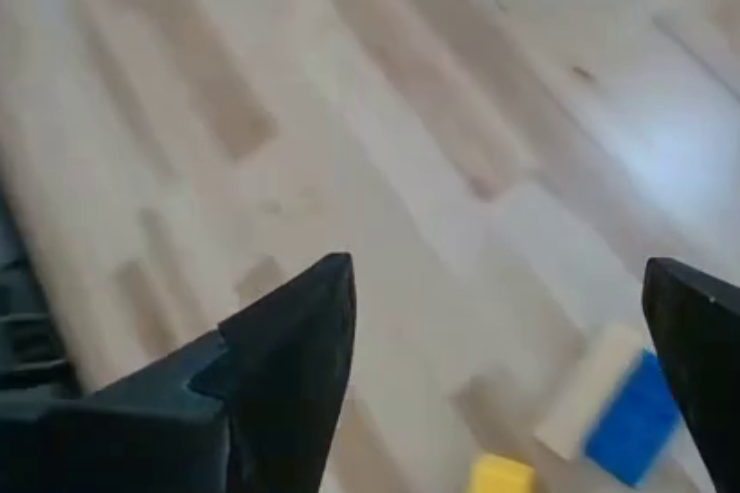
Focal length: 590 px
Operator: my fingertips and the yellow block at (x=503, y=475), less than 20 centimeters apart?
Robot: no
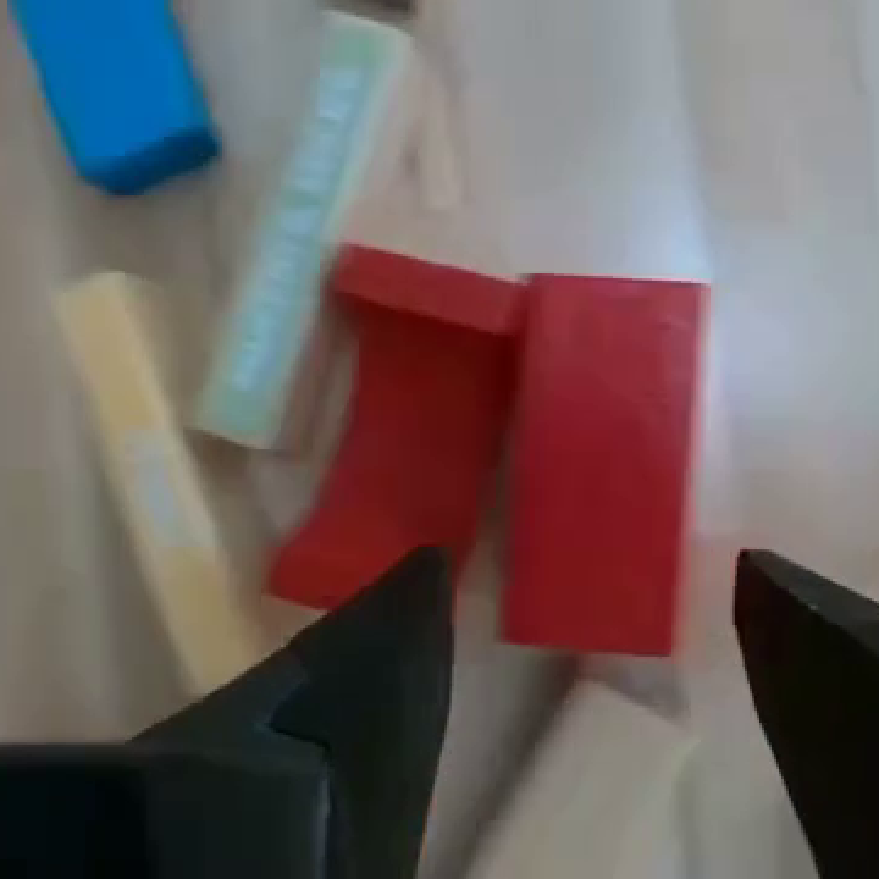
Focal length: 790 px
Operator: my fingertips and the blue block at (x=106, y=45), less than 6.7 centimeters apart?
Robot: no
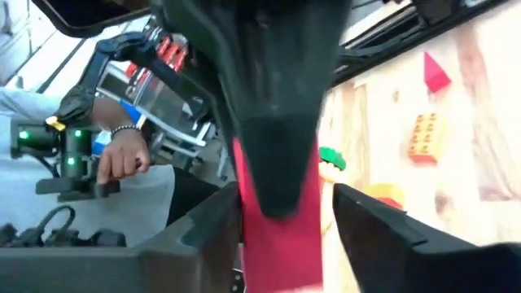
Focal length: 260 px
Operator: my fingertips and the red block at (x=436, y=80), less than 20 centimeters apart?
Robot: no
